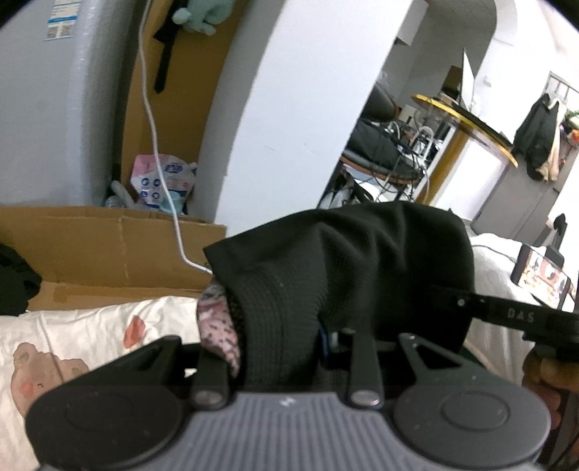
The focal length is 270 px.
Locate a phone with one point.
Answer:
(543, 275)

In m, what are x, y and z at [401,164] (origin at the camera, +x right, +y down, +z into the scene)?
(0.366, -0.286, 0.765)

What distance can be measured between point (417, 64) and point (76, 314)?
3.764 m

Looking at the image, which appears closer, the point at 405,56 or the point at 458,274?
the point at 458,274

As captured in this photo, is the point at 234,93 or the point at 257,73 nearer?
the point at 257,73

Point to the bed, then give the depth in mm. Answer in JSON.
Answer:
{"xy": [91, 326], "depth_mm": 453}

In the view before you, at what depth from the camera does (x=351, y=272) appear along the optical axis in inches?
5.42

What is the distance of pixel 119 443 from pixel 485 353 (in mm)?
518

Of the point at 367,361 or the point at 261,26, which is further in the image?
the point at 261,26

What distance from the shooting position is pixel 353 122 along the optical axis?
493mm

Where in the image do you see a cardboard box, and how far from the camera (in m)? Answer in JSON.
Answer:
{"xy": [109, 246], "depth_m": 0.495}

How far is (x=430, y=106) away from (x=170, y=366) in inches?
45.30

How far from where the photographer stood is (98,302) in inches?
20.46

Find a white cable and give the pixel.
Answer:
[155, 147]

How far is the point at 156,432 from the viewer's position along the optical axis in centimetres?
4.4

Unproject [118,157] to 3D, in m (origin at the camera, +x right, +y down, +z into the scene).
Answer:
(-0.526, -0.305, 0.685)

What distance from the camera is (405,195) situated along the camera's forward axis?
3.015 ft

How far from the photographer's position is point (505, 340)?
327 millimetres

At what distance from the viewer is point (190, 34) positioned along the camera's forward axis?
47.7 centimetres

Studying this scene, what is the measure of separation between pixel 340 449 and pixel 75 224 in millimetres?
605

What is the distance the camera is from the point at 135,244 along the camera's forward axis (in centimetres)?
51.3
